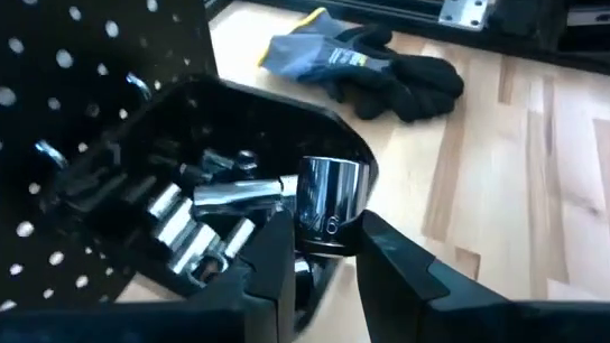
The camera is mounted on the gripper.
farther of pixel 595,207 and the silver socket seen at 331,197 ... pixel 595,207
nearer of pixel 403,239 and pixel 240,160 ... pixel 403,239
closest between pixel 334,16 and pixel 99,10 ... pixel 99,10
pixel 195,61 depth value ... 21.2 cm
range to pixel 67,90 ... 14.4 cm
